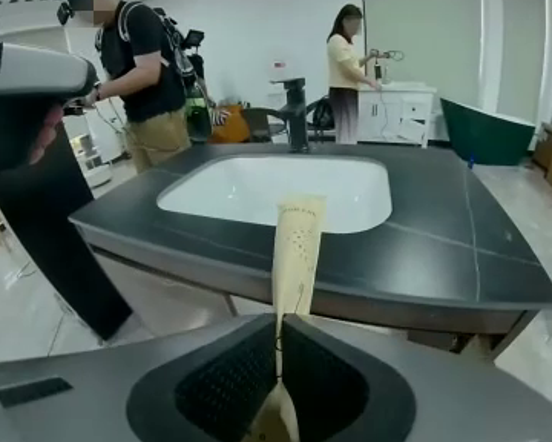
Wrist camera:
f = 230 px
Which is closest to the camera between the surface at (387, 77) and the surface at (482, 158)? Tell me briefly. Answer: I'd say the surface at (482, 158).
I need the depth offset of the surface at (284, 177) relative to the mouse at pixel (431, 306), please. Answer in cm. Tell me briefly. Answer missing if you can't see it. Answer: missing
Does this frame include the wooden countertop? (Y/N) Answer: N
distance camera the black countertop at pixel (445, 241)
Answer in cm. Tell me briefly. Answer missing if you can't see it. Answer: Somewhere near 24.4cm.
